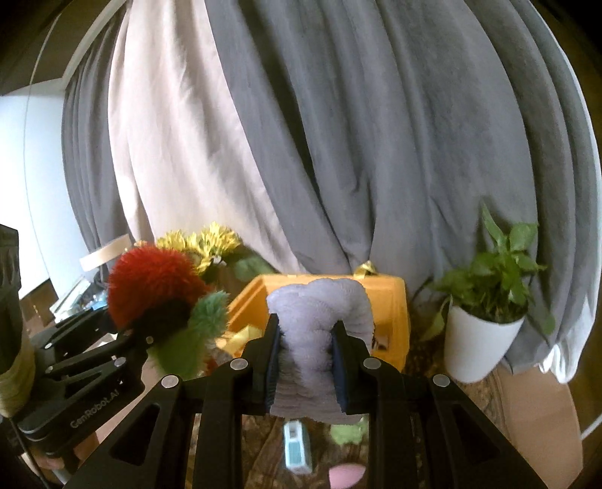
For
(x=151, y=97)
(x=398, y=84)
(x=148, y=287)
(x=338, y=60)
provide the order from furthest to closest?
(x=151, y=97) > (x=338, y=60) > (x=398, y=84) > (x=148, y=287)

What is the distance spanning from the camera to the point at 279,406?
0.337ft

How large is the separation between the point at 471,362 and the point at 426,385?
0.325m

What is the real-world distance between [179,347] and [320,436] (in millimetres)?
282

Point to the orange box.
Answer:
(391,319)

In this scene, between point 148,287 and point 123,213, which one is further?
point 123,213

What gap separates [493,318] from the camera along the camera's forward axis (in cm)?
25.5

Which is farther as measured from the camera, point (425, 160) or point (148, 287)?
point (425, 160)

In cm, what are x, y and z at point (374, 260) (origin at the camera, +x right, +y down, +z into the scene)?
(12.8, 0.4, 41.3)

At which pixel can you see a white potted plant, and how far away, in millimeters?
(481, 339), 243 millimeters

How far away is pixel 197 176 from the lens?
472 millimetres

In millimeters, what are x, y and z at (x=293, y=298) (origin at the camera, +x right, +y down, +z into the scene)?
(-5, 19, 112)

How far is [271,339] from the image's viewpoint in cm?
9.4

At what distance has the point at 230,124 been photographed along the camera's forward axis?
44.8 cm

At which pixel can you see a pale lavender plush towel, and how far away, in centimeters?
[320, 319], 10.0 centimeters

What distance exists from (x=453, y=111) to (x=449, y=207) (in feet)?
0.590

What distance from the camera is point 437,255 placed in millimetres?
434

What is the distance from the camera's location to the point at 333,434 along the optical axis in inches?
10.32

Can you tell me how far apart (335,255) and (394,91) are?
316 mm

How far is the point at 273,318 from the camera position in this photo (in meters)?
0.112
